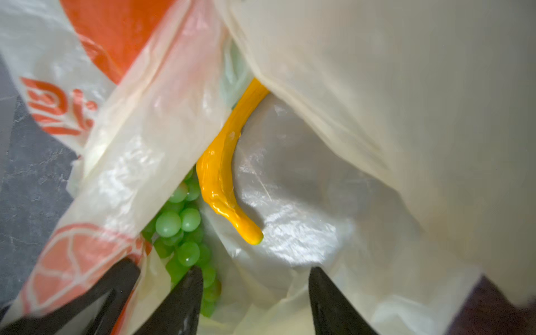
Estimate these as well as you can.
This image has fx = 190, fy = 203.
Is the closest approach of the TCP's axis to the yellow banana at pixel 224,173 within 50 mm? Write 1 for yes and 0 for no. 1
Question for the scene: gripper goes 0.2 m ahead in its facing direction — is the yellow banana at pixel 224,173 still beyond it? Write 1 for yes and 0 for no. 0
